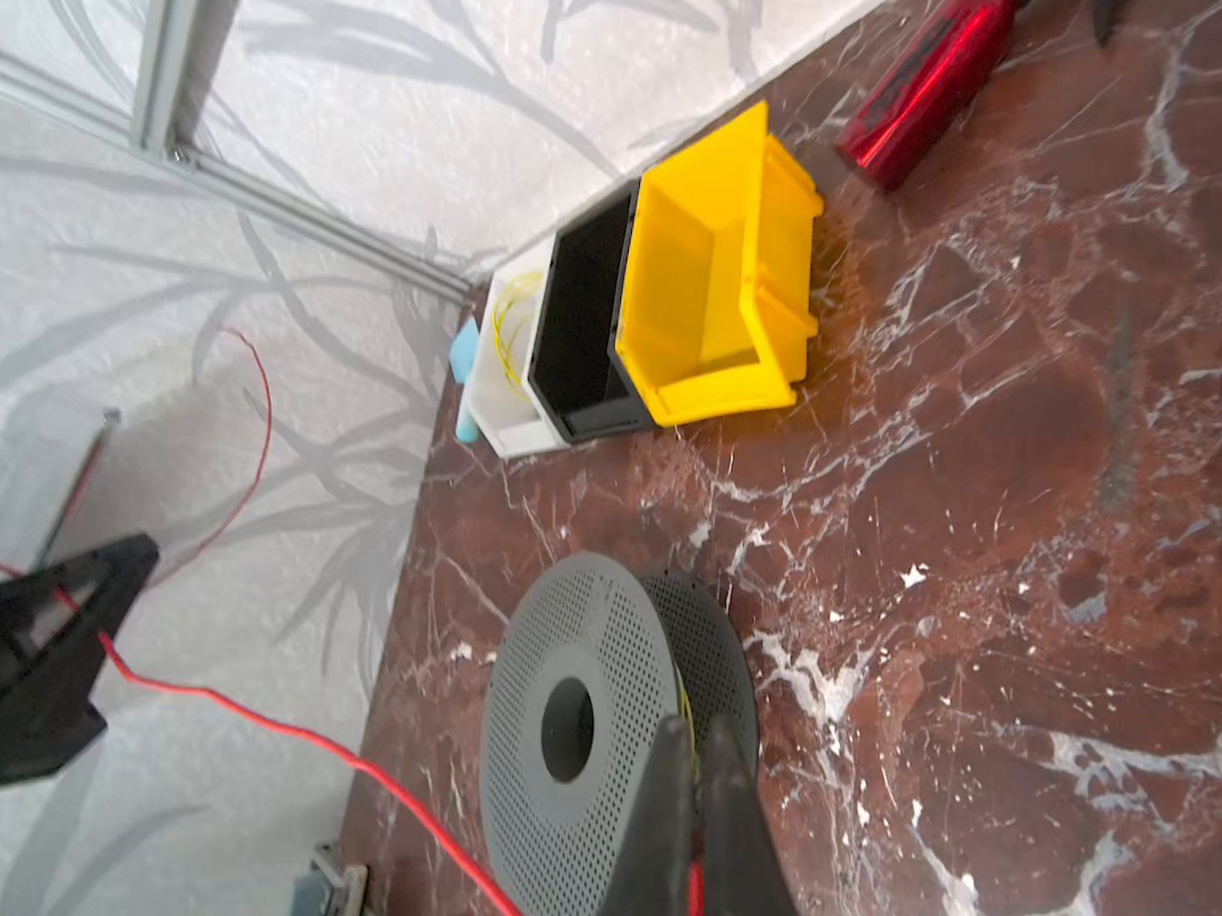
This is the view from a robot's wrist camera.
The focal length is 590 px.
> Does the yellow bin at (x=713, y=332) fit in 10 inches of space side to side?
Yes
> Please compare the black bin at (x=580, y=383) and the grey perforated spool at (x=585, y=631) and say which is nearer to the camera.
Going with the grey perforated spool.
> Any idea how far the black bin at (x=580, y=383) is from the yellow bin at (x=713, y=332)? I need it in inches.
Around 5.5 inches, point to point.
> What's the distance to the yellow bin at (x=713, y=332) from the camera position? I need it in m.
Close to 0.465 metres.
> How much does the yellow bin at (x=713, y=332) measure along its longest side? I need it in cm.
Maybe 18.8 centimetres.
